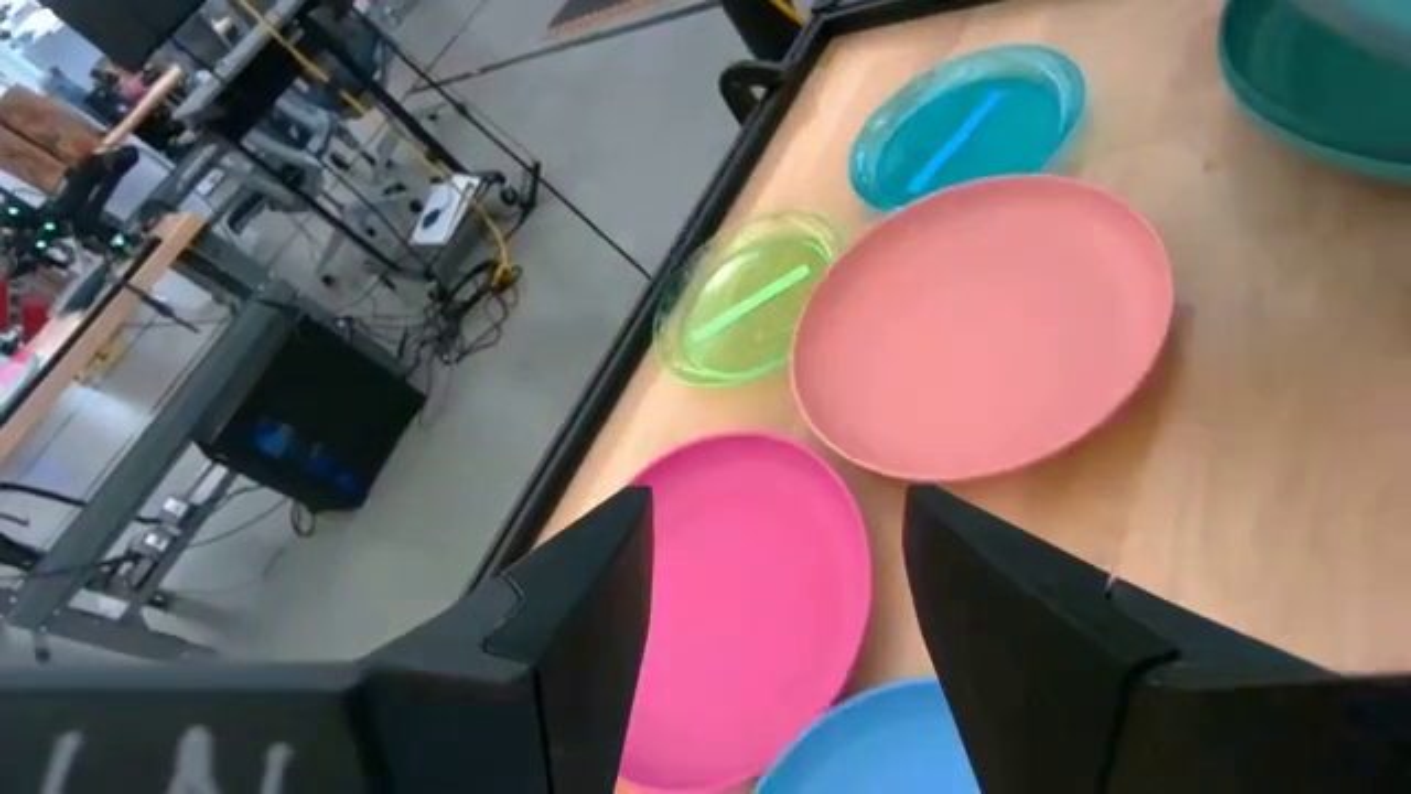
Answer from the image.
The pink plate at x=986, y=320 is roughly 19.5cm across.
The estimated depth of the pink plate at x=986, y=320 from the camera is 40.0cm.
